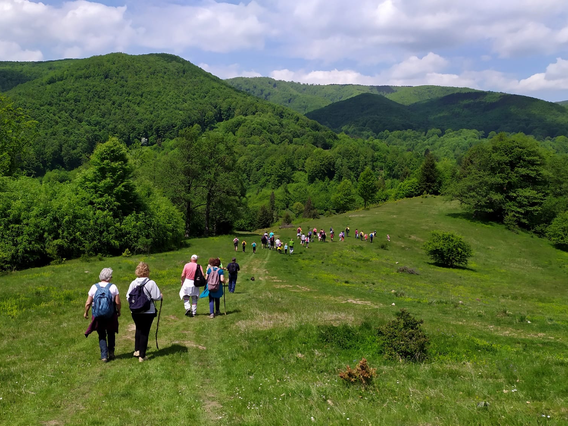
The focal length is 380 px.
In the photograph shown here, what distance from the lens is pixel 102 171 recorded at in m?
44.6

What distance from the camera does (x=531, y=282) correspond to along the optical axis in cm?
4658

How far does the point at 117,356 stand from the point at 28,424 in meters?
4.18

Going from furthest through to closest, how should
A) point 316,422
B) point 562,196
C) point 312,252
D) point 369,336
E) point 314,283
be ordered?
point 562,196, point 312,252, point 314,283, point 369,336, point 316,422

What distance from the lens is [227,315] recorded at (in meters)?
15.9

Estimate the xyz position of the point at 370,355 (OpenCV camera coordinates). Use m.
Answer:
(2.50, 4.17, 11.43)

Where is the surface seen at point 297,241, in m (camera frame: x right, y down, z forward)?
(1.87, 4.35, 58.11)

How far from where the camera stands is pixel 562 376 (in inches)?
365

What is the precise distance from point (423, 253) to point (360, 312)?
4639 centimetres

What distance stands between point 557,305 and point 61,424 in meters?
35.3

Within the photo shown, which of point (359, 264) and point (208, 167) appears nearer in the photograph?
point (359, 264)

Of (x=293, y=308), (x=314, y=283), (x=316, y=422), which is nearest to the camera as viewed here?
(x=316, y=422)

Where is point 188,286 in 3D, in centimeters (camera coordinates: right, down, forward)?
(-386, 294, 1507)

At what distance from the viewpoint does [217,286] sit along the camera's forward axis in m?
15.4

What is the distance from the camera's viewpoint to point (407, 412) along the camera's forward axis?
7080mm

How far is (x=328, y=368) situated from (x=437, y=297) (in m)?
21.8

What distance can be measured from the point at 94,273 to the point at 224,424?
945 inches

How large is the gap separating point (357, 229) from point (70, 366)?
62368 mm

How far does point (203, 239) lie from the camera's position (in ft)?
187

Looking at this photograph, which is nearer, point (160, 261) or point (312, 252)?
point (160, 261)

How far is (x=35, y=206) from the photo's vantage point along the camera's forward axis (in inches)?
1502

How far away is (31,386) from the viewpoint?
25.6 ft

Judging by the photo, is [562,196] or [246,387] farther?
[562,196]
